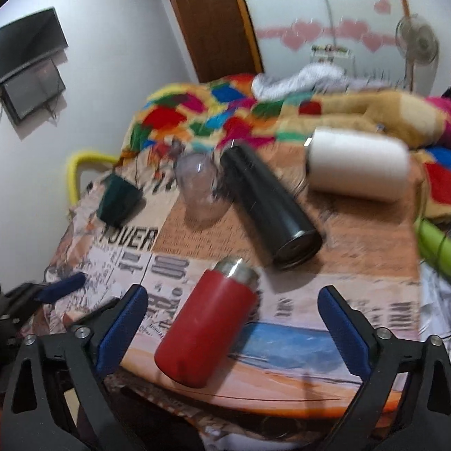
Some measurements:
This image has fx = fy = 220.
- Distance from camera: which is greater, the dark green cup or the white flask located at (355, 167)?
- The dark green cup.
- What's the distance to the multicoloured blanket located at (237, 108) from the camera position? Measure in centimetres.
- Roughly 72.7 cm.
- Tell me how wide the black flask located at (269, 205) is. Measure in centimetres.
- Roughly 5.6 cm.
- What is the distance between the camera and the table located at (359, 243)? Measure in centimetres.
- Roughly 22.5 cm.
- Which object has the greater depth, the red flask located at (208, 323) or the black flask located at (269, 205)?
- The black flask.
